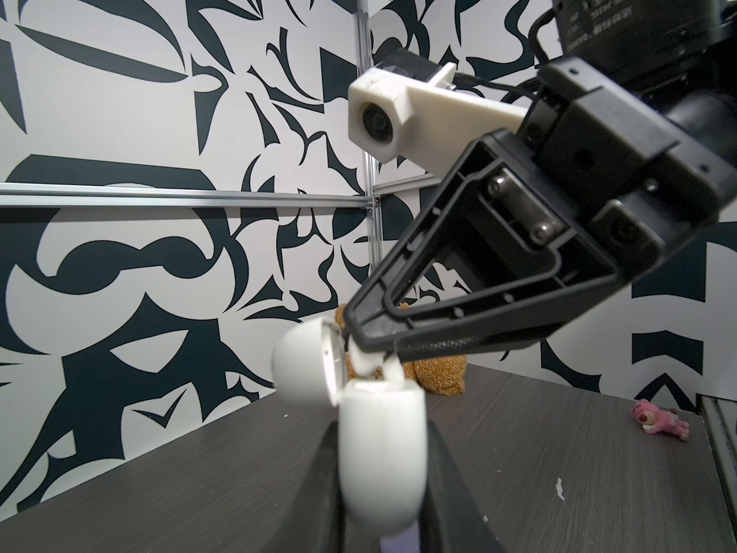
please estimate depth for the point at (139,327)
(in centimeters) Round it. 57
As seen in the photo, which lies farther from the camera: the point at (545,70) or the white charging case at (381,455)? point at (545,70)
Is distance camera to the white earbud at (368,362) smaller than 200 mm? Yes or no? Yes.
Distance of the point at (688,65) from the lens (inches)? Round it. 5
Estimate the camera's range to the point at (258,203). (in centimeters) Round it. 69
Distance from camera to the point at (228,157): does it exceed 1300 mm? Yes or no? No.
